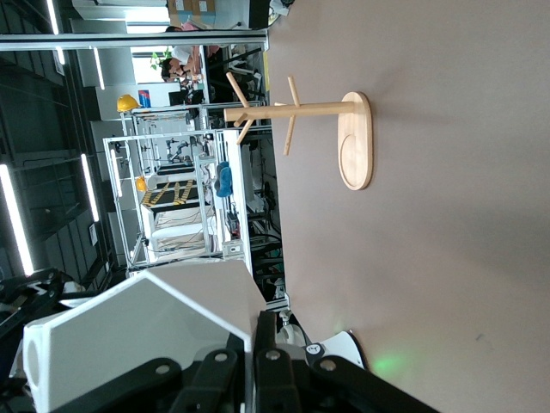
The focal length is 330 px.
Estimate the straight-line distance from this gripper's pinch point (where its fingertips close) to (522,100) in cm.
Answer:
43.4

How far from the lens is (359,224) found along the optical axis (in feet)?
2.797

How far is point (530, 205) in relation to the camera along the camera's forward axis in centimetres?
41.0

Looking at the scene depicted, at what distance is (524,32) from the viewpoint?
38.8cm

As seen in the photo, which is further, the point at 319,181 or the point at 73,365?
the point at 319,181

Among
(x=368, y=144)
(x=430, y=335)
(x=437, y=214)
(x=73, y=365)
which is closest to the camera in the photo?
(x=73, y=365)

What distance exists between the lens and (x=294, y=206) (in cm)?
137.3

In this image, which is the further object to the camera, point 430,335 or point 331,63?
point 331,63

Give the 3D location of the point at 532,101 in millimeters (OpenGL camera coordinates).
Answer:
(302, 125, -390)

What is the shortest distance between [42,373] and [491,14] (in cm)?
56.8

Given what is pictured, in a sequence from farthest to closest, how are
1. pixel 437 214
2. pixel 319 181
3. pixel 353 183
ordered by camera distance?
1. pixel 319 181
2. pixel 353 183
3. pixel 437 214

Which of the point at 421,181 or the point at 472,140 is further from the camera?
the point at 421,181

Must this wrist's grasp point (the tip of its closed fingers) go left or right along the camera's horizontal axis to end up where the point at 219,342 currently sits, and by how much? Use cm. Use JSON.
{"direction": "left", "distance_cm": 2.2}

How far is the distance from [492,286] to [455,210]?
126mm

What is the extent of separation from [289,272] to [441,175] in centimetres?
116.0

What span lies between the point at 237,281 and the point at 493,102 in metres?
0.443

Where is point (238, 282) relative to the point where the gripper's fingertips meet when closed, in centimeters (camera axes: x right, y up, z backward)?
(-0.9, 2.1, -1.0)

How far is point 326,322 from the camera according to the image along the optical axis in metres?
1.201

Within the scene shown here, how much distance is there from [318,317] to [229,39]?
1.212m

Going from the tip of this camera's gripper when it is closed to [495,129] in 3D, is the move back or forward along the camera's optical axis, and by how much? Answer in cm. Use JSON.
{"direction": "forward", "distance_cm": 27.8}

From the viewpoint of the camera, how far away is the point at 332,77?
87.9cm

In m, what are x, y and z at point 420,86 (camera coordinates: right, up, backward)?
(0.246, 0.208, -0.566)

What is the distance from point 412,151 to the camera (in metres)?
0.613

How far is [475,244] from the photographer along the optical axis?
19.74 inches

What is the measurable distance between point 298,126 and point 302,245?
1.567ft

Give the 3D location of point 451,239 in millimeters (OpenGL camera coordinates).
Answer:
(290, -53, -549)

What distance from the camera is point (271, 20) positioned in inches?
50.74
